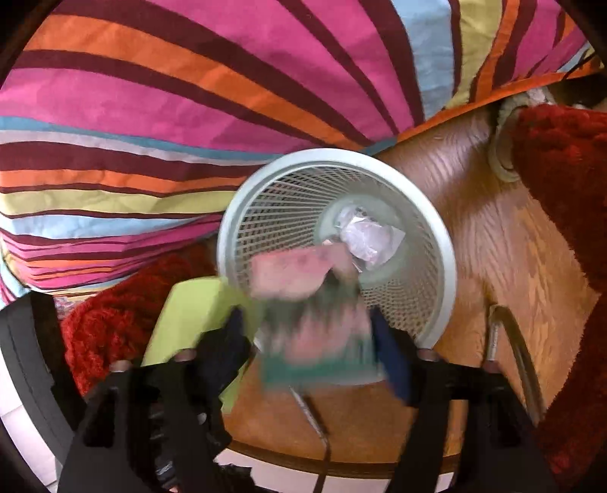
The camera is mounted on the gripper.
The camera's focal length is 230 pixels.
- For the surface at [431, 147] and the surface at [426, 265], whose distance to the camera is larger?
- The surface at [431, 147].
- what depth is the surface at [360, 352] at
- 8.8 centimetres.
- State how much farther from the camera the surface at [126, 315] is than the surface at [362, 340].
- 13.1 centimetres.
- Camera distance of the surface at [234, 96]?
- 9.4 centimetres.
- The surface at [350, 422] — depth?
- 54.5 centimetres.
